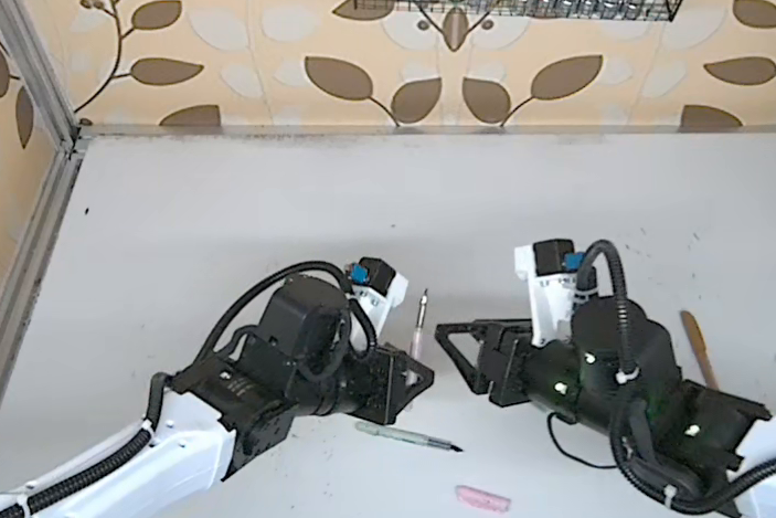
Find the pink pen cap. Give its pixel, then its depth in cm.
(474, 495), 87.6 cm
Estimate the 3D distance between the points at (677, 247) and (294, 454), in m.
0.567
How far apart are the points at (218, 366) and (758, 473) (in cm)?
40.3
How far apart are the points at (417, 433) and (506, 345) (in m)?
0.284
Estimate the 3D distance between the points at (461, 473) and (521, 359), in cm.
28.0
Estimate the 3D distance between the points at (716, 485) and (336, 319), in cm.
30.7
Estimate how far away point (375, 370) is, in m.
0.733
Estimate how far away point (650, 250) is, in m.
1.089
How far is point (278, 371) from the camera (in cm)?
64.8
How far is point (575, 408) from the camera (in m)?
0.658
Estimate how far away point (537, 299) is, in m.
0.699
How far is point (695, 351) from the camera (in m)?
0.983
